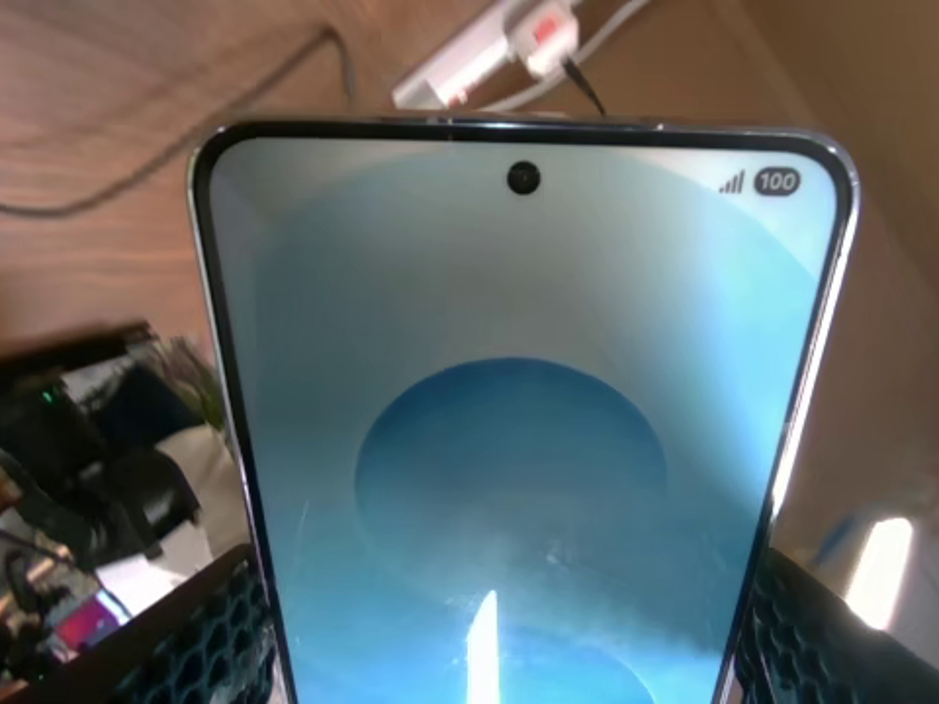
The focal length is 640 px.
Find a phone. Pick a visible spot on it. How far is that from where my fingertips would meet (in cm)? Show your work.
Where the fingertips would meet: at (501, 578), depth ≈ 9.5 cm
Phone: at (521, 300), depth ≈ 7.2 cm
Forward = object depth - fingertip depth = 7.2 - 9.5 = -2.3 cm
Right of the fingertips ≈ 0.2 cm
Down from the fingertips ≈ -4.0 cm
Distance = sqrt(forward^2 + right^2 + down^2) = sqrt((-2.3)^2 + 0.2^2 + (-4.0)^2) = 4.6 cm
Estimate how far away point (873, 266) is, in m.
0.898
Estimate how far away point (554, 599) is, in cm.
9.1
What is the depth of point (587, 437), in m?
0.080
